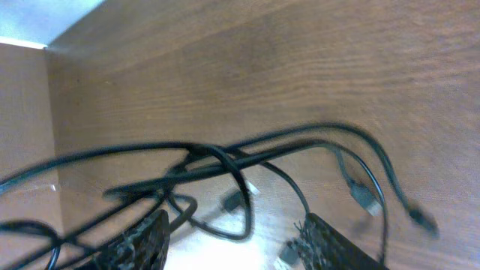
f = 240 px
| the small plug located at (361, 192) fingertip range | 17.8cm |
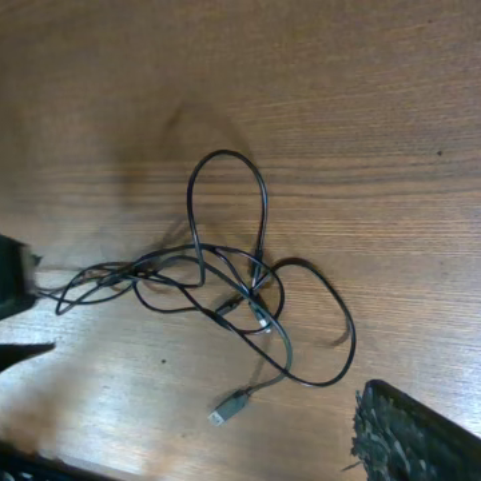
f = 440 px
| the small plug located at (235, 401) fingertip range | 31.2cm |
